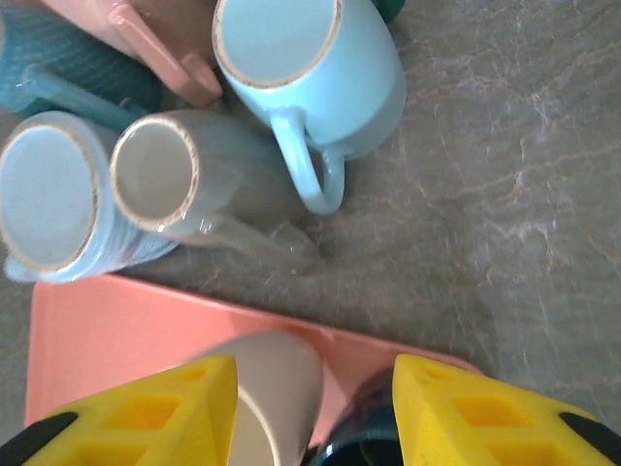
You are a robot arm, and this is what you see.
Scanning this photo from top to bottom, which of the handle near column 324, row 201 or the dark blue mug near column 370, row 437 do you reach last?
the dark blue mug
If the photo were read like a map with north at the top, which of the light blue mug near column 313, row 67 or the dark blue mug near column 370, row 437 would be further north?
the light blue mug
